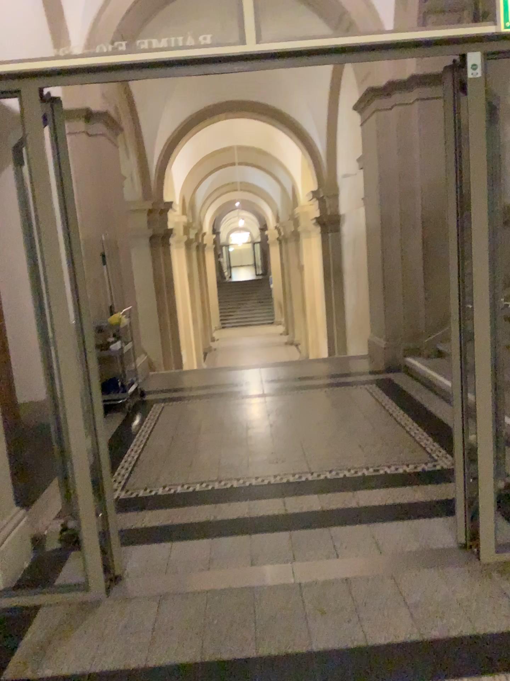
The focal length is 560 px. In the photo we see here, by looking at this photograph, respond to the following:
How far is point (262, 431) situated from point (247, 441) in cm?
25

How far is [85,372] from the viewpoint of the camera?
2424mm

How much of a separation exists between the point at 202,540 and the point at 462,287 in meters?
1.77

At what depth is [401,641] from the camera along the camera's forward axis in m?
2.04

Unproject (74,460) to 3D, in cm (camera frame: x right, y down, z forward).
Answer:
(-77, 51, 238)

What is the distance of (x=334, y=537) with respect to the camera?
279 cm

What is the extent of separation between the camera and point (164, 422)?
194 inches

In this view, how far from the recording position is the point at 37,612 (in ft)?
7.75

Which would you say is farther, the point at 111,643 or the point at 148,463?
the point at 148,463

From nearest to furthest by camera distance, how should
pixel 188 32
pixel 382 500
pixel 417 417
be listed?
pixel 188 32
pixel 382 500
pixel 417 417

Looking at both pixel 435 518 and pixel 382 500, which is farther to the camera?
pixel 382 500

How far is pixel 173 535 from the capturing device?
295 cm

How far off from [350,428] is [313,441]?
0.39 m

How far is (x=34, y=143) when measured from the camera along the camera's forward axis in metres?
2.16

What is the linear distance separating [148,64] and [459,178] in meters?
1.31

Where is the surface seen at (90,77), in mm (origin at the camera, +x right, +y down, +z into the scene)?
(-624, -983, 2113)

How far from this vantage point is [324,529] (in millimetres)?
2883

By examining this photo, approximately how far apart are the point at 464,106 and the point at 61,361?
1.92m

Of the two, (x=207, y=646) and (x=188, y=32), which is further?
(x=188, y=32)

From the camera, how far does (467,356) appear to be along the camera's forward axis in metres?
2.42

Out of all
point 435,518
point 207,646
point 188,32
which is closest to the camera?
point 207,646

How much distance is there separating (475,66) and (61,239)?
1.76 m

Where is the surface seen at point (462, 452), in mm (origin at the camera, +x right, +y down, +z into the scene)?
(946, 521, 2574)
